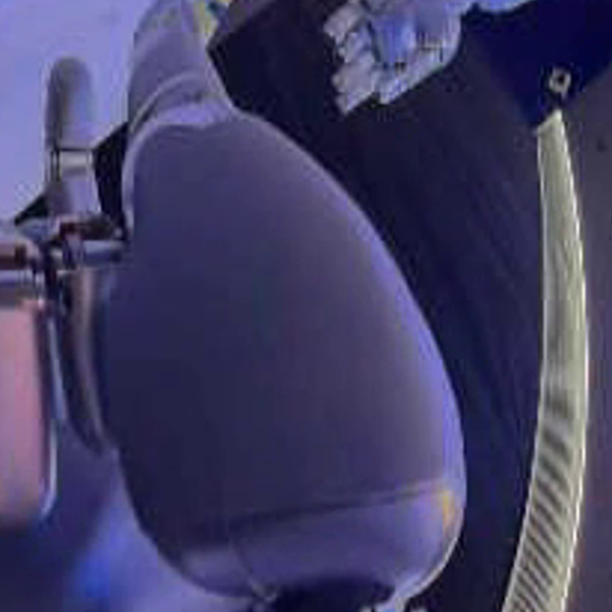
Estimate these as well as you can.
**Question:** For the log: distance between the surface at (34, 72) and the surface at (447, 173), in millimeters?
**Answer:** About 1571mm

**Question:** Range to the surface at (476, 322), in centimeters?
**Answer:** About 152.3cm

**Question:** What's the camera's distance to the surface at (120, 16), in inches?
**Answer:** About 8.4in

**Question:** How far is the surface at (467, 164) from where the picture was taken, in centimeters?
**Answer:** About 167.9cm

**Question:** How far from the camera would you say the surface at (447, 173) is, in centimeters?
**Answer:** About 154.4cm

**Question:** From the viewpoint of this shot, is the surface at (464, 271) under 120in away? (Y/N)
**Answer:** Y

